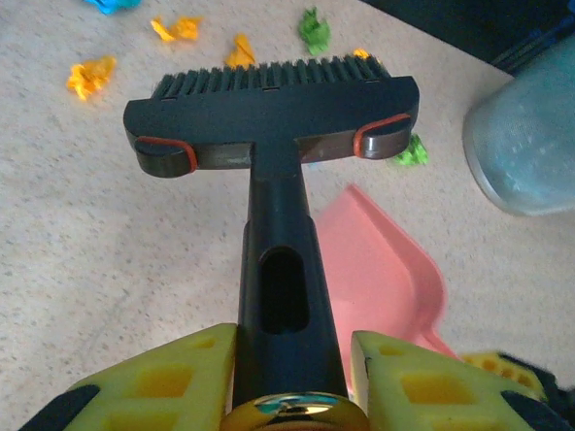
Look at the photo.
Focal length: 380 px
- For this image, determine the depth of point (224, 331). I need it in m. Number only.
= 0.087
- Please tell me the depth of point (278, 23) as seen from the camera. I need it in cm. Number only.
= 49.6
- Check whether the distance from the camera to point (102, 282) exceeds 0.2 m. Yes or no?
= yes
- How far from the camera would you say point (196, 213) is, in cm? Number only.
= 39.0
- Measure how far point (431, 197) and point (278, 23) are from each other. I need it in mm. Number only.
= 319
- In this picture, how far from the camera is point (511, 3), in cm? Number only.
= 56.1
